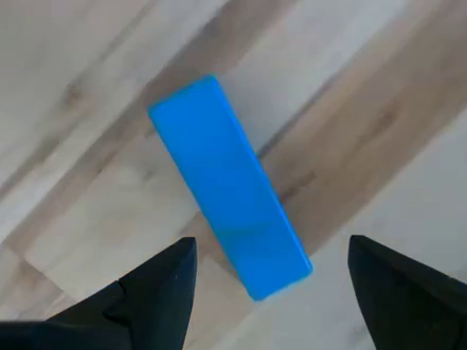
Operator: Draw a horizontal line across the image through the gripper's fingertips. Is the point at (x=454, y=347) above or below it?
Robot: below
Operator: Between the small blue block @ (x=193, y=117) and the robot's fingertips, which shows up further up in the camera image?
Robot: the small blue block @ (x=193, y=117)
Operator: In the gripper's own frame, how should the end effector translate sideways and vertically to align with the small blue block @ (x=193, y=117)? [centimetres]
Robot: left: 2.7, up: 3.9
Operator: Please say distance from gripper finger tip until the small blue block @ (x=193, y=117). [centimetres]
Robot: 4.9
